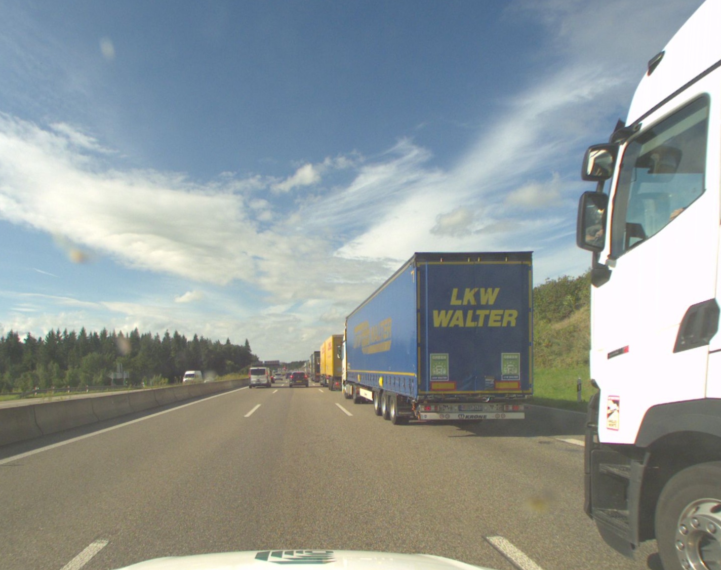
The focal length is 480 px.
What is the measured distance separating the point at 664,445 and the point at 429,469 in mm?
3967

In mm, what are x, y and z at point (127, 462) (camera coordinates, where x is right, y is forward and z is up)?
(-4022, 7406, -2983)

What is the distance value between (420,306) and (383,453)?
3509mm

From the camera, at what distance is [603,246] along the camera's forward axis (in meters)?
4.01

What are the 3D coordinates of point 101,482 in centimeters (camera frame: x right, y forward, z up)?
(-367, 599, -272)

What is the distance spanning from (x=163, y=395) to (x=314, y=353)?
37.2m

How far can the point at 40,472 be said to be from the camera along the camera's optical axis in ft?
21.9

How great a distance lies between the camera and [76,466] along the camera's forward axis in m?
7.21

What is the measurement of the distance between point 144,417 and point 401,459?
11.6m

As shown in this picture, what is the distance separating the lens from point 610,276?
12.5ft

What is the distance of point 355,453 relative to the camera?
8.53 m

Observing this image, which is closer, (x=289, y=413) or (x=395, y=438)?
(x=395, y=438)

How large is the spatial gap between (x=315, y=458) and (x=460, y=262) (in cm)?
534

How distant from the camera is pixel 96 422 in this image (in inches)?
552

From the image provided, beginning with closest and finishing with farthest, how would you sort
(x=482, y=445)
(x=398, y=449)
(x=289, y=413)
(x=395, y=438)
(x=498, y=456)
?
(x=498, y=456) → (x=398, y=449) → (x=482, y=445) → (x=395, y=438) → (x=289, y=413)

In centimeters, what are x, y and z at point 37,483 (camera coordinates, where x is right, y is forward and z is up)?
(-467, 598, -278)

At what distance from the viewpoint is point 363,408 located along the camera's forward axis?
18.6 m

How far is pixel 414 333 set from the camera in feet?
35.4

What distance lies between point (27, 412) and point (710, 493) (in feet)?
42.6

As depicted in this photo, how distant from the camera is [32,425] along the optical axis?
1067 cm

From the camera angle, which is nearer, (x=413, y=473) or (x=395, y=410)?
(x=413, y=473)

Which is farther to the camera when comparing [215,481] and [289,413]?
[289,413]

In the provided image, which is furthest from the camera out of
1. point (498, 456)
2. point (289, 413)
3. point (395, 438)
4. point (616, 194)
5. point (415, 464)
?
point (289, 413)
